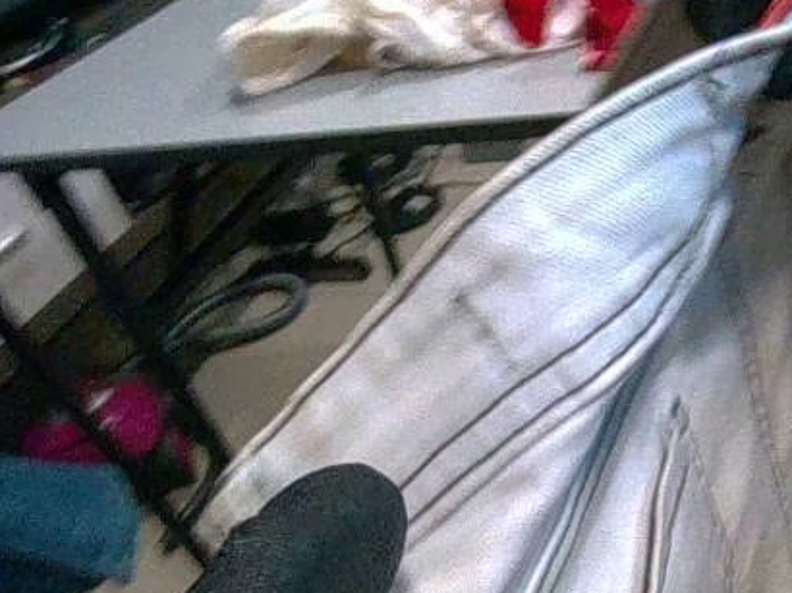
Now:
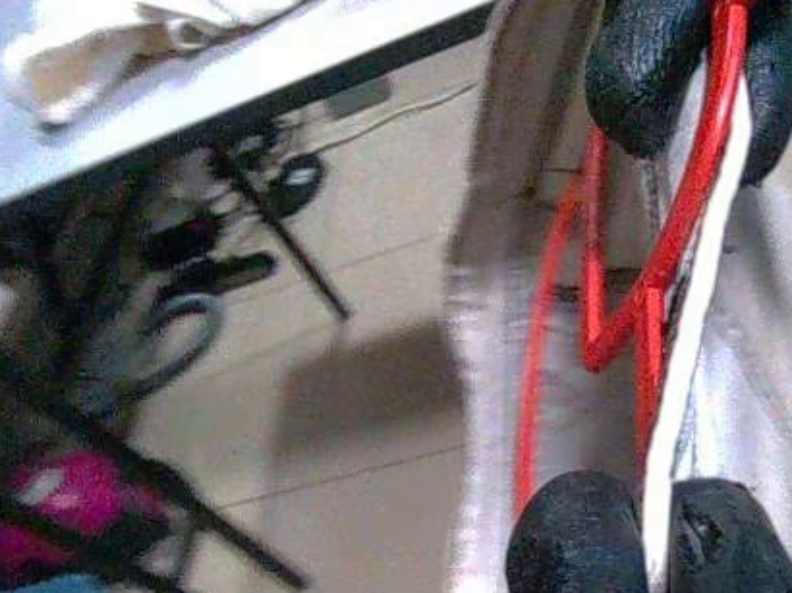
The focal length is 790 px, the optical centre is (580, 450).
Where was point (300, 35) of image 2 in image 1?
[475, 86]
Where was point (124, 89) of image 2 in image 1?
[315, 84]
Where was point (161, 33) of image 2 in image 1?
[363, 47]
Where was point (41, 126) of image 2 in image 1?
[232, 93]
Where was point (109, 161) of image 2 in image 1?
[282, 135]
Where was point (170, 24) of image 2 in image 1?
[375, 42]
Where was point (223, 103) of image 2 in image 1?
[396, 118]
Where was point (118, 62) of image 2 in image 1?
[319, 60]
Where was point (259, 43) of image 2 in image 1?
[440, 81]
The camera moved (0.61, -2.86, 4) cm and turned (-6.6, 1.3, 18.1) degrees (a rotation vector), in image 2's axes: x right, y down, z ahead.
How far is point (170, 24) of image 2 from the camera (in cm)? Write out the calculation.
In image 1: (375, 42)
Lens distortion: small
Corrected for the turn = (375, 42) rotated by (6.6, -1.3, -18.1) degrees = (202, 12)
Parallax in x = 202 - 170 = 32 px
Pixels from centre = 202 - 580 = -378 px
Depth = (focal length * move right - pixels from centre * move ahead) / parallax = (790 * 0.61 - (-378) * 4) / 32 = (481.9 - (-1512)) / 32 = 1993.9 / 32 = 62.3 cm
